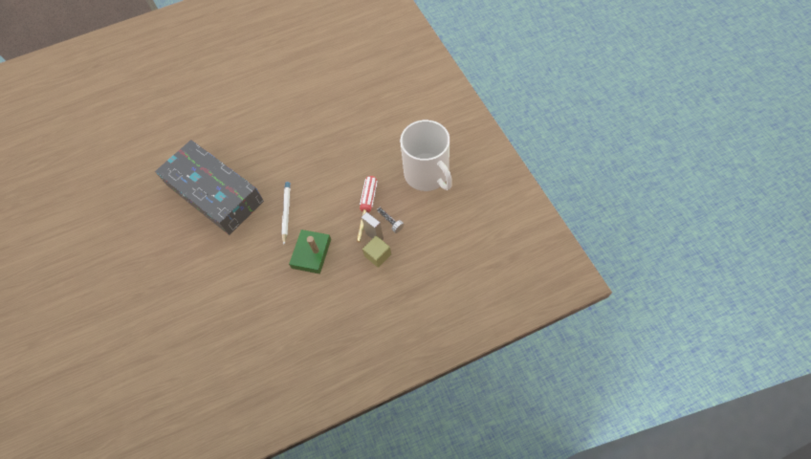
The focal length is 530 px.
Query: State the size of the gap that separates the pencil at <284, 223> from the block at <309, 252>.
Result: 2.7 centimeters.
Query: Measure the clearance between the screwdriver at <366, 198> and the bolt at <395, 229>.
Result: 1.1 centimeters.
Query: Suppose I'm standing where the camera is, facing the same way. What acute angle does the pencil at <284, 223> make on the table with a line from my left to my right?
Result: 87°.
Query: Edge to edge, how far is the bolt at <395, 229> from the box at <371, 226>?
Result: 2.1 centimeters.
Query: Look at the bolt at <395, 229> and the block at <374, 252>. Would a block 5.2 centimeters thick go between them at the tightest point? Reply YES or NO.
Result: NO.
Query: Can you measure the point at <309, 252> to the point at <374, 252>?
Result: 12.1 centimeters.
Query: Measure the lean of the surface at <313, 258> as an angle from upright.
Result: 89°.
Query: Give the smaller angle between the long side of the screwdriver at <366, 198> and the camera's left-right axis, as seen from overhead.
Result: 81°.
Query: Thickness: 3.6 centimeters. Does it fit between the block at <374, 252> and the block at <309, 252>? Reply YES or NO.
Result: YES.
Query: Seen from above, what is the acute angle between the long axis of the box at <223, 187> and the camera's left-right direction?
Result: 39°.
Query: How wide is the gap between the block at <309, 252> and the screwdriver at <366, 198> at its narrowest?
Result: 5.0 centimeters.
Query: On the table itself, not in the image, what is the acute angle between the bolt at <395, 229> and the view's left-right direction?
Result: 47°.
